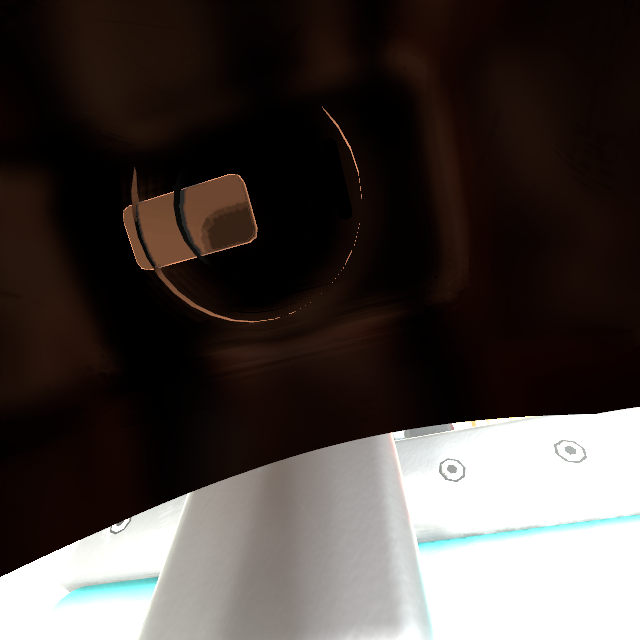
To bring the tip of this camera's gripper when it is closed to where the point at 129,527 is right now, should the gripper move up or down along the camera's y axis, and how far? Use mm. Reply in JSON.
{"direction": "down", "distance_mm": 42}

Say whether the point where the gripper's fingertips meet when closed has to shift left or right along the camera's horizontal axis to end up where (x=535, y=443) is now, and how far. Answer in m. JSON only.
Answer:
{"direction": "right", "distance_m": 0.033}

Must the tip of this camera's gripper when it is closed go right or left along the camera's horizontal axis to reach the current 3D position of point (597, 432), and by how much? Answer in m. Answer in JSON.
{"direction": "right", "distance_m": 0.044}

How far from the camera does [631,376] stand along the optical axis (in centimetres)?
1.7

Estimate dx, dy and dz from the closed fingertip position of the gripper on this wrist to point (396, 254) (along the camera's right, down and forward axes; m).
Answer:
(0.006, -0.014, -0.101)

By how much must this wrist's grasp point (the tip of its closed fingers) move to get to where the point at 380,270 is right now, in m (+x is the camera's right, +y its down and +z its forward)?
(0.003, -0.012, -0.100)

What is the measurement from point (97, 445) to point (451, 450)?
0.060m

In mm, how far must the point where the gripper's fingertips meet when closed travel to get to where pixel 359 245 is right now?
101

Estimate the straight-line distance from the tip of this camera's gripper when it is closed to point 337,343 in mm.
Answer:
110

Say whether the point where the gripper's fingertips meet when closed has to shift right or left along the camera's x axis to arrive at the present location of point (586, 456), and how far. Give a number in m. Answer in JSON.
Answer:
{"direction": "right", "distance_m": 0.039}

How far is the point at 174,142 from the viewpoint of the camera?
0.185 feet

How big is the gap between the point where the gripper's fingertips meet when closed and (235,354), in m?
0.103

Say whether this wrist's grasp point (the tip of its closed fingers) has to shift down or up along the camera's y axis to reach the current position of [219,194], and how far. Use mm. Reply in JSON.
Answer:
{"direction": "up", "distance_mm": 25}

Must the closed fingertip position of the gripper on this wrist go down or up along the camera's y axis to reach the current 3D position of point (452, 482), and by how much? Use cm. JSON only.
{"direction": "down", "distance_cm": 2.7}

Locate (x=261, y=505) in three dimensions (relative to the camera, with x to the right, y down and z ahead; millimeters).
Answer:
(-8, 24, 44)

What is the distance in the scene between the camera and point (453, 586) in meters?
0.049

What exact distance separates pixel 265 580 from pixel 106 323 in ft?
0.170

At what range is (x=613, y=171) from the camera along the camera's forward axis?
0.85 inches

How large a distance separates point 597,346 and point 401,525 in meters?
0.029

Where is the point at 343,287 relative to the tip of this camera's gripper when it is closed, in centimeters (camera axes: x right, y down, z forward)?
(-0.3, -0.9, -9.9)
